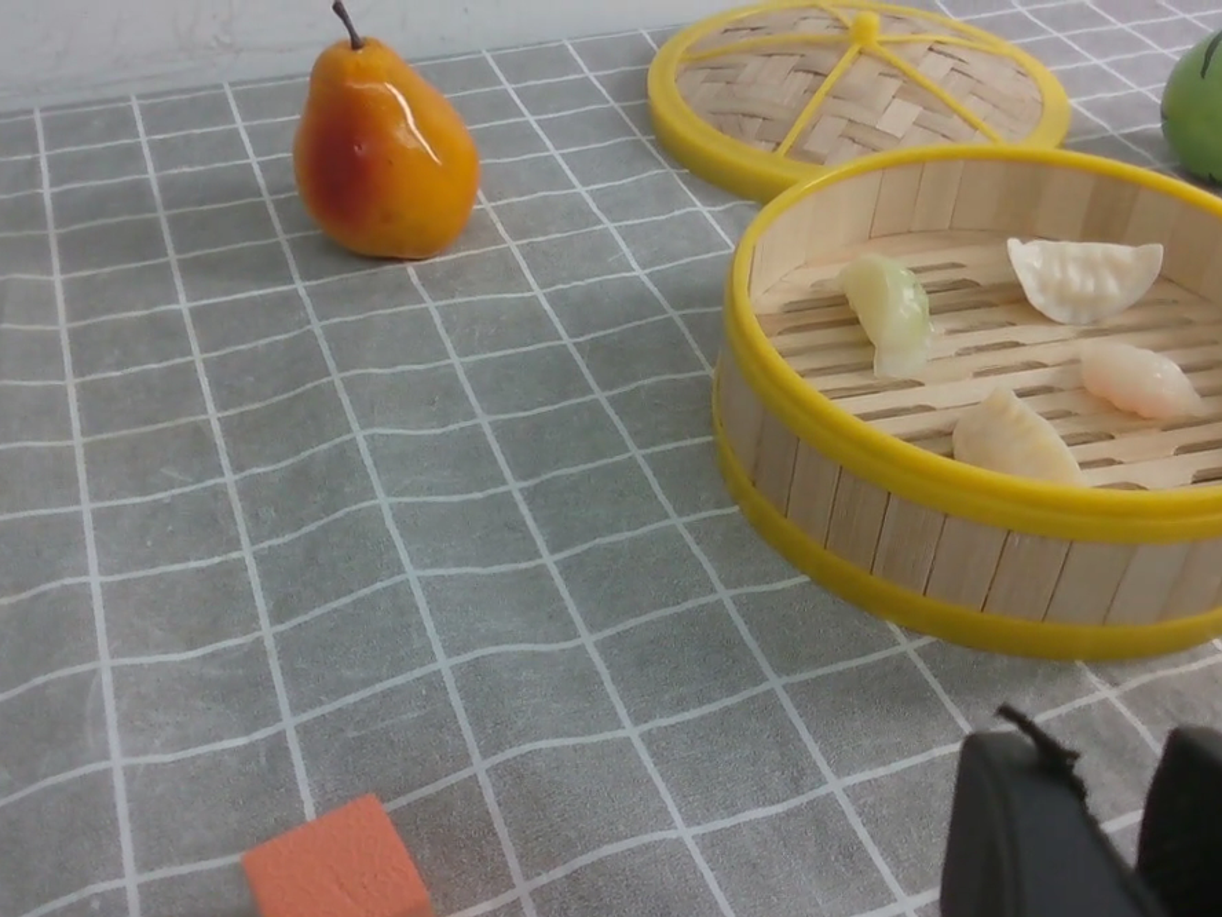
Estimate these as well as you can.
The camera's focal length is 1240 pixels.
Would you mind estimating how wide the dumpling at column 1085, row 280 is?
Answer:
roughly 3.1 centimeters
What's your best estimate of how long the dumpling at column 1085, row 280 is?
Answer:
My estimate is 4.9 centimeters.
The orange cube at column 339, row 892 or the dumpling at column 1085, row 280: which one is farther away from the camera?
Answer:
The dumpling is farther.
